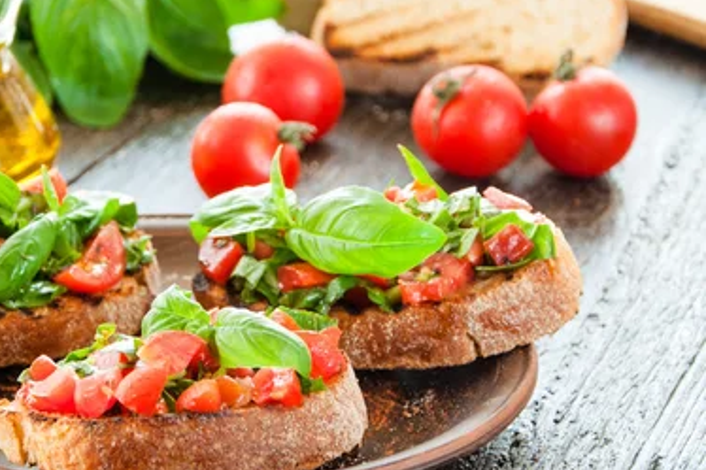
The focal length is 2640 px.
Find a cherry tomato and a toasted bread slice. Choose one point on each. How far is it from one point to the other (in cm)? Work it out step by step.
Cherry tomato: pixel (289, 82), depth ≈ 104.0 cm
Toasted bread slice: pixel (457, 319), depth ≈ 81.3 cm
Offset across the image ≈ 8.5 cm
Depth offset = 104.0 - 81.3 = 22.7 cm
Straight-line distance = √(offset across the image² + depth offset²) = √(8.5² + 22.7²) = 24.2 cm
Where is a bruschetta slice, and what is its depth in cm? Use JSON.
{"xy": [393, 268], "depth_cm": 79.6}
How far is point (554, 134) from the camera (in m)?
1.010
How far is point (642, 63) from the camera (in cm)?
113.3
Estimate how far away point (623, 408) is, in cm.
83.5
